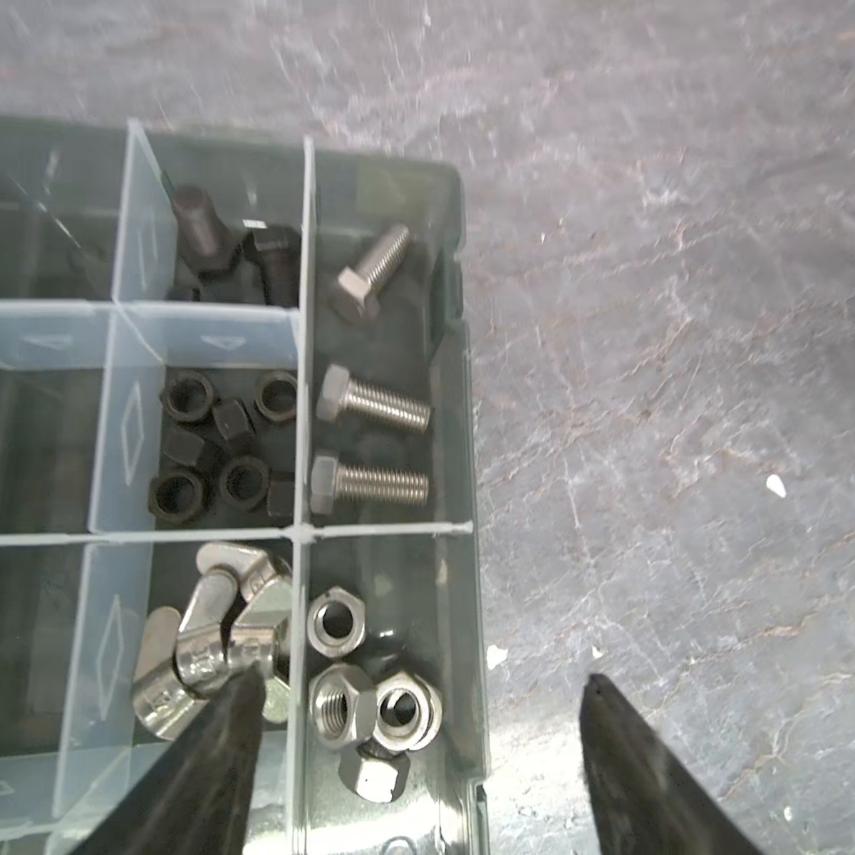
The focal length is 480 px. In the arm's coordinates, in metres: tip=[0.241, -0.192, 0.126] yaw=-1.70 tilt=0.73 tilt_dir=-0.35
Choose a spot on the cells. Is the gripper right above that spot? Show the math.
Cells: pixel (135, 221)
Spot straight below the gripper: (366, 619)
Offset right in the image ≈ -0.093 m
Offset up in the image ≈ 0.139 m
Image right, in the arm's axes = (cos(yaw), sin(yaw)) = (cos(-1.70), sin(-1.70)) = (-0.129, -0.992)
Image up, in the arm's axes = (-sin(yaw), cos(yaw)) = (0.992, -0.129)
Move = offset right × image right + offset up × image up = -0.093 × (-0.129, -0.992) + 0.139 × (0.992, -0.129) = (0.150, 0.074) m
New position = tip + move = (0.241, -0.192) + (0.150, 0.074) = (0.391, -0.118) m
Length of the move = √(0.150² + 0.074²) = 0.167 m
Lined up (within 0.02 m)? 0.167 ≥ 0.02, so no
